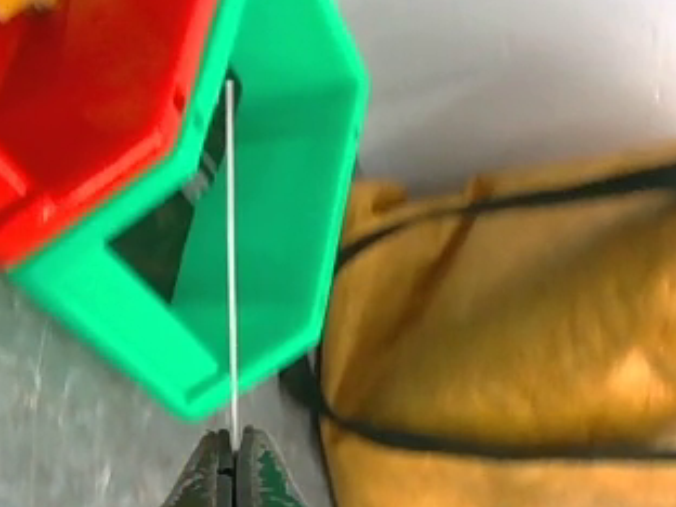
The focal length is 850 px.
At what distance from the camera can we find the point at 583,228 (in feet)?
1.476

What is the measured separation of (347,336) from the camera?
0.525 metres

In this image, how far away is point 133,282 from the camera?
28.6 cm

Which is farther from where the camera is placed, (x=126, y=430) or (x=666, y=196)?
(x=666, y=196)

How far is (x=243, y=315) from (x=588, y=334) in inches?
6.77

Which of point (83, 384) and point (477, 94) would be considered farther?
point (477, 94)

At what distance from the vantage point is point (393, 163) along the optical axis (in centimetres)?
65.9

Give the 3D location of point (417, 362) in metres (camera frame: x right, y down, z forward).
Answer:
(0.044, 0.062, 0.484)

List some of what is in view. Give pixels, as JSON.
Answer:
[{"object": "thin credit card", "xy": [232, 263]}]

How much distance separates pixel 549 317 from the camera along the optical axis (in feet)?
1.428

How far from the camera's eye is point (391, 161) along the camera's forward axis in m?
0.658

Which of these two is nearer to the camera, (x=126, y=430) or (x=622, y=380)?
(x=126, y=430)

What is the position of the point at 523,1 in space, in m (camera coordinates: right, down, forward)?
(0.112, -0.153, 0.555)

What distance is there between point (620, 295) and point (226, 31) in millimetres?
228

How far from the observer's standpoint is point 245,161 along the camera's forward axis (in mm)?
408

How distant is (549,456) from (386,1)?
0.993 ft

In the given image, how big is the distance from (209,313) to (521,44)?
0.313 metres

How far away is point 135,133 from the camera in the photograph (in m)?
0.253
